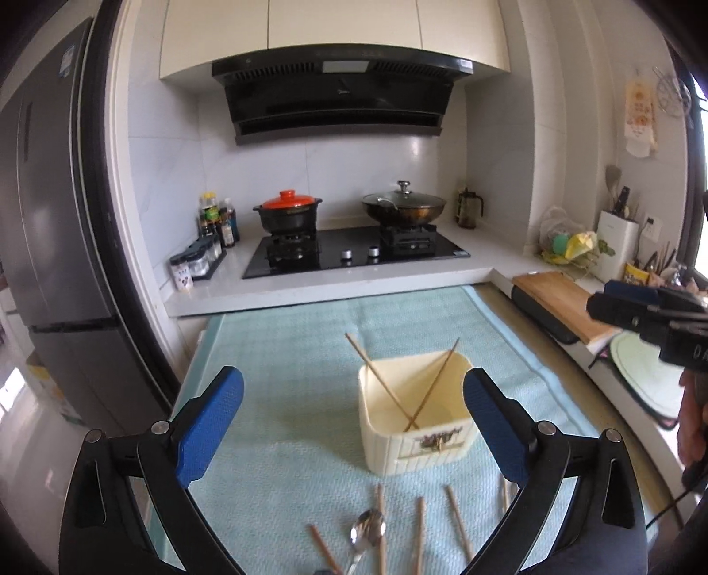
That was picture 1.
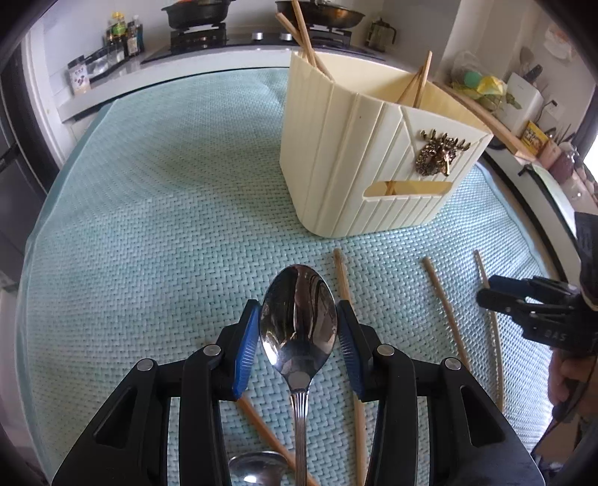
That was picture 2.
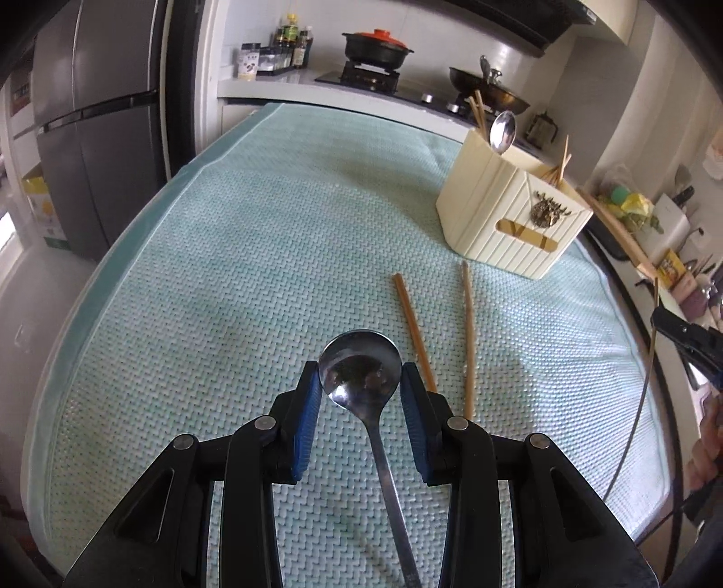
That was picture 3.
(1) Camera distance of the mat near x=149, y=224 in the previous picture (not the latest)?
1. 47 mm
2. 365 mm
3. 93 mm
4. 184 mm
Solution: 4
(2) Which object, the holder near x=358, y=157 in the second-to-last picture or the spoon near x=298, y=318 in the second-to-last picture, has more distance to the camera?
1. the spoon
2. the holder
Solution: 2
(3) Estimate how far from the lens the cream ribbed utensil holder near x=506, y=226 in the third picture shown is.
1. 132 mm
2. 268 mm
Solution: 2
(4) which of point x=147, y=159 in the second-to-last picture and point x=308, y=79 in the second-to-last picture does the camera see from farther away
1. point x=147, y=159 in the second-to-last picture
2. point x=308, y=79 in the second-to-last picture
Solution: 1
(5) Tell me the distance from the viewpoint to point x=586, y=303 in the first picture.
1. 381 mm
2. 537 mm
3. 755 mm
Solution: 2
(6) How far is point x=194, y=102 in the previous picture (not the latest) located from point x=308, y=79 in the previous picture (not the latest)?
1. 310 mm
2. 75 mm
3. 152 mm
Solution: 1
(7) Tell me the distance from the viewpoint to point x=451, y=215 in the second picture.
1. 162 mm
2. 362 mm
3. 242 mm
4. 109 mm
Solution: 3
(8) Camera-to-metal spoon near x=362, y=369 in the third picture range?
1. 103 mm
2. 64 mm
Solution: 1
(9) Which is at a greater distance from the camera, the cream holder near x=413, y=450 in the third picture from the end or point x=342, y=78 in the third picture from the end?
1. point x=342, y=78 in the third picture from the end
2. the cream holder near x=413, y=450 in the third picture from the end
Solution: 1
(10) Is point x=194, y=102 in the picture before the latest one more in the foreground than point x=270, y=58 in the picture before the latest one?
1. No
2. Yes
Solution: 2
